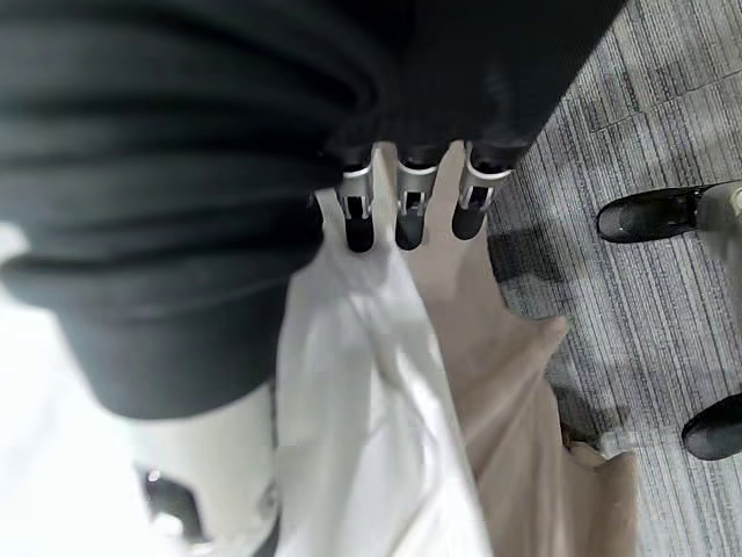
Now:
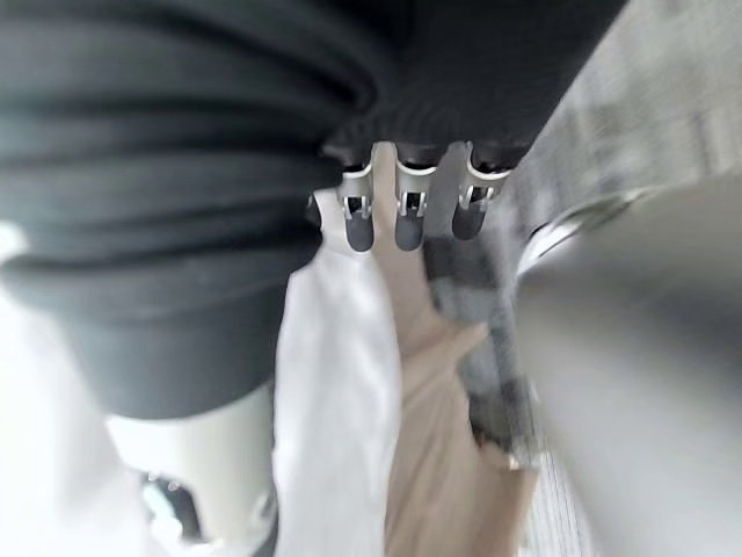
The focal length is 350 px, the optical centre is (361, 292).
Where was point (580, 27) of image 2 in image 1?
on the gripper
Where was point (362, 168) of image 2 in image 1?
on the gripper
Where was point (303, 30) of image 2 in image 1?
on the gripper
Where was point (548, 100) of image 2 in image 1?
on the gripper
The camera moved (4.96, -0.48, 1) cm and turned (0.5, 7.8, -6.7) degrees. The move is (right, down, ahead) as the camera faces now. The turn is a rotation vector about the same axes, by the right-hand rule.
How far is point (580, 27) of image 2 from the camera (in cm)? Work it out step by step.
Match in image 1: it moves with the camera, so can't triangulate
Depth by eye ≈ 5.6 cm
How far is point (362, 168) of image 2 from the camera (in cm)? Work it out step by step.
Match in image 1: it moves with the camera, so can't triangulate
Depth by eye ≈ 12.6 cm
